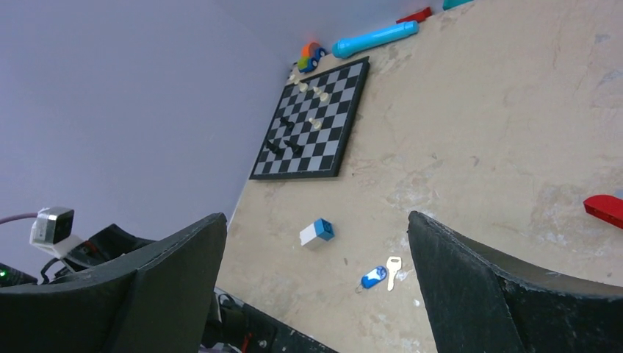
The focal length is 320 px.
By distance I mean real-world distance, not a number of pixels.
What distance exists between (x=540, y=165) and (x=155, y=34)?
89.7 cm

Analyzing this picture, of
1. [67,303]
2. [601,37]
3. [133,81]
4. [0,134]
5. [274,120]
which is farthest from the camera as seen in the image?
[274,120]

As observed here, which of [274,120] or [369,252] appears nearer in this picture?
[369,252]

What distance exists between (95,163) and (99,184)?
50 mm

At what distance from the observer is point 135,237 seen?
521 mm

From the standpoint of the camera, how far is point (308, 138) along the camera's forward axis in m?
0.77

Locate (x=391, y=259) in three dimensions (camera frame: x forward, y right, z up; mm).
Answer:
(512, 119, -126)

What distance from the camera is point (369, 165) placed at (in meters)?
0.63

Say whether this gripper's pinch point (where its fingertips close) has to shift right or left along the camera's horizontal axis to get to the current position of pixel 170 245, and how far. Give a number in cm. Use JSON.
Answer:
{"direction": "left", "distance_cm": 4.5}

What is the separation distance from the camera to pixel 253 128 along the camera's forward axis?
101.3 centimetres

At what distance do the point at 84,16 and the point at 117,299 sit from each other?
0.91m

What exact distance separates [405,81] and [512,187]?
1.064 ft

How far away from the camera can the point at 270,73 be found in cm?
105.5

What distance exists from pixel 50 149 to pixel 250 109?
51.4 cm

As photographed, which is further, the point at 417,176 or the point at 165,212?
the point at 165,212

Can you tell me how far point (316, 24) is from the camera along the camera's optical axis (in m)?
0.88

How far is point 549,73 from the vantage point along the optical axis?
469mm

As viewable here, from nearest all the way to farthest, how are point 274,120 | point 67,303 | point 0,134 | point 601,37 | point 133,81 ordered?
point 67,303, point 601,37, point 0,134, point 133,81, point 274,120

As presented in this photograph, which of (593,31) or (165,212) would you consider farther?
(165,212)

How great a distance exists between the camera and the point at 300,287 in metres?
0.62

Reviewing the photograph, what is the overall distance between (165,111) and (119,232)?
0.44m

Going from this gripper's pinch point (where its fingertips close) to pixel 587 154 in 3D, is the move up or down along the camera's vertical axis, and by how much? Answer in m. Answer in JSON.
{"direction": "up", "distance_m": 0.059}

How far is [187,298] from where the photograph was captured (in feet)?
0.35

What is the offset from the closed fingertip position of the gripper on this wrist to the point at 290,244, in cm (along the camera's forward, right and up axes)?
(53.9, -5.6, -11.0)

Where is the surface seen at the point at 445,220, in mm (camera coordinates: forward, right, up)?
(478, 193, -60)

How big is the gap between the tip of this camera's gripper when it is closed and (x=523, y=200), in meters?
0.39

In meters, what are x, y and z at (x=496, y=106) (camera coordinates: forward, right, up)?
(0.503, 0.284, 0.118)
